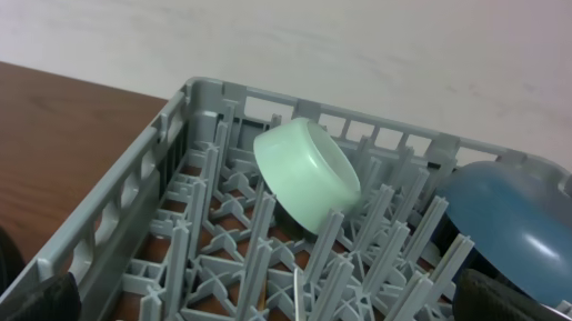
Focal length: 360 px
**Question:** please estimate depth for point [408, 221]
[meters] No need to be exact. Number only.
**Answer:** 0.44

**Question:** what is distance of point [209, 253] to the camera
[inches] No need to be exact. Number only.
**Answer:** 13

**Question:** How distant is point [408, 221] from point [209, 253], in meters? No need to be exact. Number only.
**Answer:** 0.25

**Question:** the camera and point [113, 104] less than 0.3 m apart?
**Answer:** no

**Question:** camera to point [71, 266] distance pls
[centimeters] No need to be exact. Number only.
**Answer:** 20

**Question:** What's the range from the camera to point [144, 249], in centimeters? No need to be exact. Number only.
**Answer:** 31

